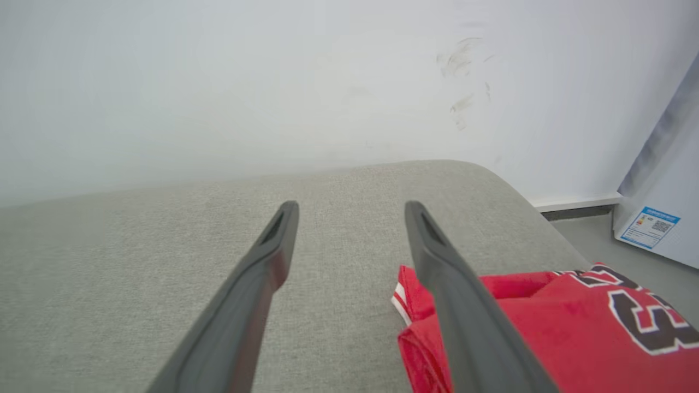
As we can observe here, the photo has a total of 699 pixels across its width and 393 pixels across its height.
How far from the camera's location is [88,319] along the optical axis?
0.210 m

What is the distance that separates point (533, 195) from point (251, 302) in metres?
0.822

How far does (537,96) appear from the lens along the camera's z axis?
54.7 centimetres

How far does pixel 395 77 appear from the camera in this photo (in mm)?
506

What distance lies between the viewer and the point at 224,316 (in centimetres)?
6.1

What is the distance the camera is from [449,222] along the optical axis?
0.963ft

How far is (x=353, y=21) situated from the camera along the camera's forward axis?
448 millimetres

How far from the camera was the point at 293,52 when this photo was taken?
18.41 inches

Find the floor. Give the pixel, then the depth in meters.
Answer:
(595, 240), 0.694 meters

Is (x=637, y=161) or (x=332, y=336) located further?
(x=637, y=161)

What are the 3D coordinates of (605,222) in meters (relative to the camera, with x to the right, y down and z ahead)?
(0.741, 0.083, 0.742)

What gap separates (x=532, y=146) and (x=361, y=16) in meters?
0.481

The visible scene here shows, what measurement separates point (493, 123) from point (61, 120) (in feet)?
2.910

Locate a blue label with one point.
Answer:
(650, 226)

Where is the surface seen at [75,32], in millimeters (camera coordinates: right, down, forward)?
(-459, -272, 418)

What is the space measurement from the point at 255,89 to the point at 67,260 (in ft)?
1.226

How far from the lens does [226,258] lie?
0.258 meters

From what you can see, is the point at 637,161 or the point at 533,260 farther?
the point at 637,161

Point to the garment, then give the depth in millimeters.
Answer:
(546,332), 160 millimeters

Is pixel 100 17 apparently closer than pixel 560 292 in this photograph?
No
